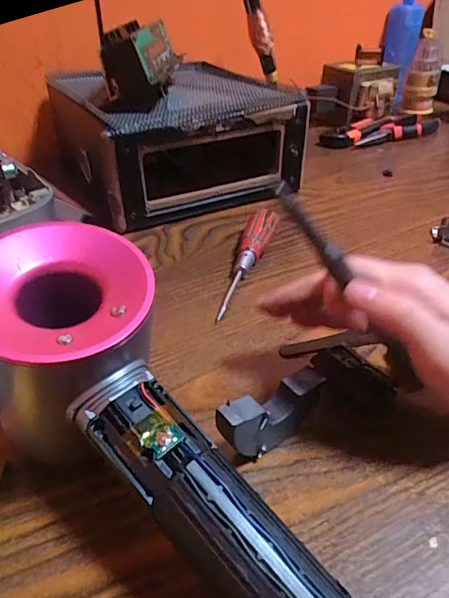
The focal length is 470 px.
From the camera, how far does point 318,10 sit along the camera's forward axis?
0.845 meters

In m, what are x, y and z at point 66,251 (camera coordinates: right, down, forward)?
(-0.071, -0.021, 0.209)

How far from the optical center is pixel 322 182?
0.540 m

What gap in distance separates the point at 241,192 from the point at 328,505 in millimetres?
326

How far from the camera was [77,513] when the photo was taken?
0.705 feet

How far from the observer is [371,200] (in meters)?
0.497

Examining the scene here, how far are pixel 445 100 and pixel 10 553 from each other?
2.675ft

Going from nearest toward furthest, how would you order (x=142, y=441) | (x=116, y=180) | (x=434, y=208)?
(x=142, y=441), (x=116, y=180), (x=434, y=208)

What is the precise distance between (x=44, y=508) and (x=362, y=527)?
148mm

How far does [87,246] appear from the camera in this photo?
20.9 cm

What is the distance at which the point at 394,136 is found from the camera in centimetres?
65.2

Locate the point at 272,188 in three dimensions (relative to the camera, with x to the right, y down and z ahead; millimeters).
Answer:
(50, -115, 485)

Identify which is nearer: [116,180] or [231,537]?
[231,537]

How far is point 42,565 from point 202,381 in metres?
0.125

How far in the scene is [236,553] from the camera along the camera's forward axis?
0.504 feet

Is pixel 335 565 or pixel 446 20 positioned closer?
pixel 335 565

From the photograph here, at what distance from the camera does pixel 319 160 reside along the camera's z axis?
0.589m

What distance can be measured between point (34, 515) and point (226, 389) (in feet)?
0.391

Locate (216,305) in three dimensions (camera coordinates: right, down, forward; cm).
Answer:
(-0.6, 0.5, 34.5)

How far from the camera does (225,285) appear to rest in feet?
1.211

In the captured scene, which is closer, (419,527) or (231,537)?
(231,537)

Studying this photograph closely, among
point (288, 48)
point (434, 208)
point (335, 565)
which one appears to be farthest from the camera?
point (288, 48)
